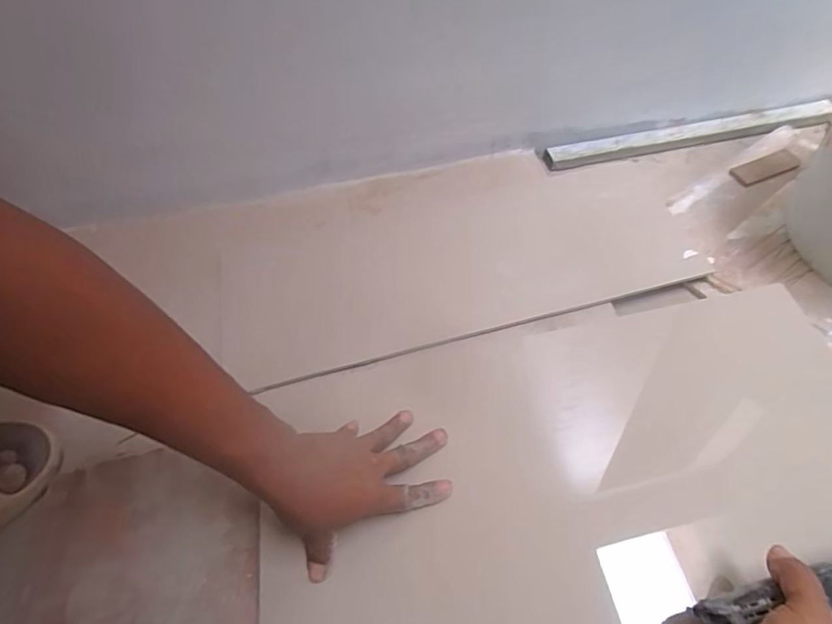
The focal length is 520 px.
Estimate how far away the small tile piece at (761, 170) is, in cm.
78.0
